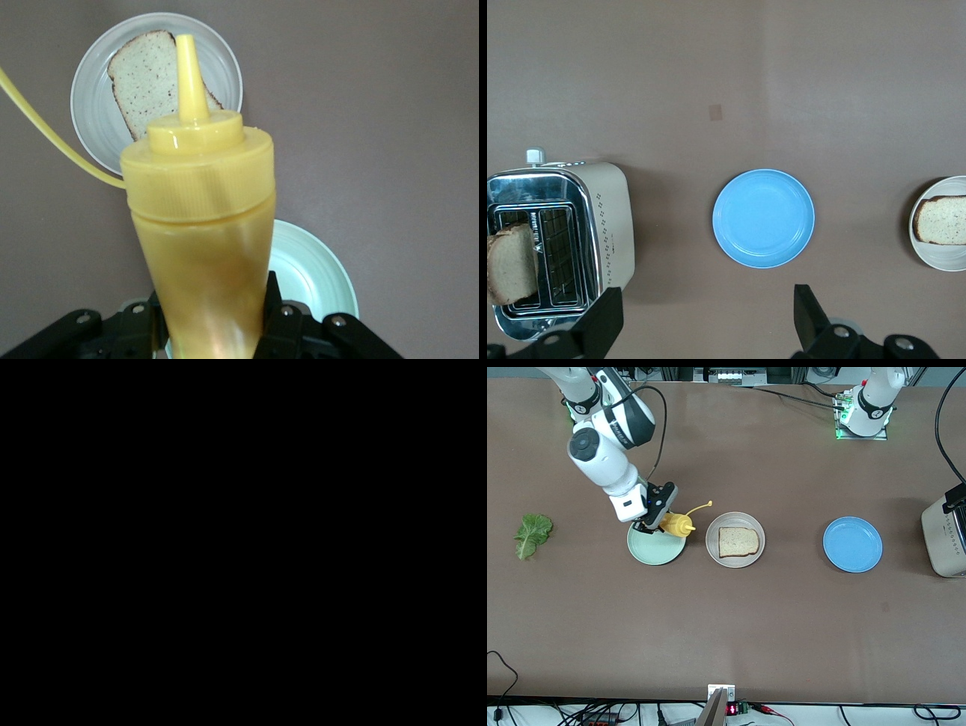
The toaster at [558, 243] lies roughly 35 centimeters from the fingertips.
